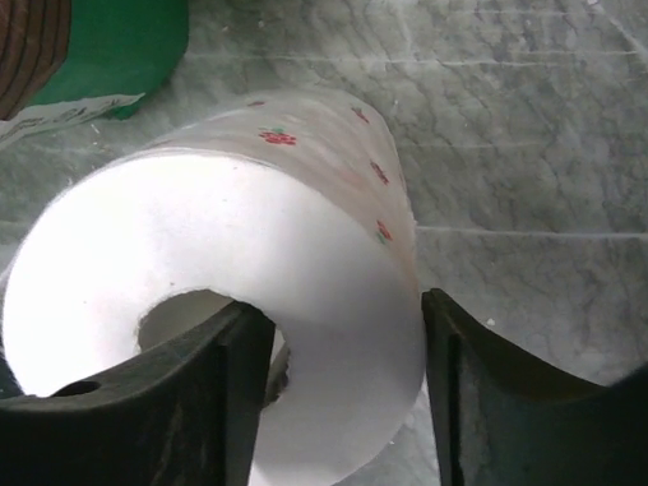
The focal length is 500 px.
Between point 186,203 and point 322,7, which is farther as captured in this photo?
point 322,7

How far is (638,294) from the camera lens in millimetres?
230

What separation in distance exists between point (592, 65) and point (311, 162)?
0.144 meters

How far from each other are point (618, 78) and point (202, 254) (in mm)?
180

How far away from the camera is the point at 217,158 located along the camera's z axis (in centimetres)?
10.6

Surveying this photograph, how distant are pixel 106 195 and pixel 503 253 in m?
0.177

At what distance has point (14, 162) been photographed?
243 mm

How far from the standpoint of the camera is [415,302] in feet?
0.398

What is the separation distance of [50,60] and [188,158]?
0.048 meters

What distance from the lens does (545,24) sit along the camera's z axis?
0.619ft

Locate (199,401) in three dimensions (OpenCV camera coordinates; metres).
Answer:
(-0.019, 0.024, 0.078)

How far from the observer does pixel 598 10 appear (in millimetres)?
184

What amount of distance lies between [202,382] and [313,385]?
4.9cm

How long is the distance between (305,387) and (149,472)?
0.066m

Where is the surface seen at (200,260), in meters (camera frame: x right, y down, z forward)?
(-0.027, 0.004, 0.115)

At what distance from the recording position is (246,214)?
0.110 metres

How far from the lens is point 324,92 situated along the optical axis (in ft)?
0.639

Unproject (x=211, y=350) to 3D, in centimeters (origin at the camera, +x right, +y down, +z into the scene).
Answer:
(-2.1, 2.0, 9.4)

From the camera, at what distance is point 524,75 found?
0.197 m

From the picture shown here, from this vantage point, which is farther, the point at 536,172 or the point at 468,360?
the point at 536,172

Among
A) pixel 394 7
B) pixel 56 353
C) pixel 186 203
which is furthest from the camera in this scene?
pixel 394 7

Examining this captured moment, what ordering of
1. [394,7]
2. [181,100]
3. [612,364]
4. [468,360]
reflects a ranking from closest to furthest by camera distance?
[468,360], [394,7], [181,100], [612,364]

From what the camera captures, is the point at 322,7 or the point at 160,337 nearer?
the point at 160,337
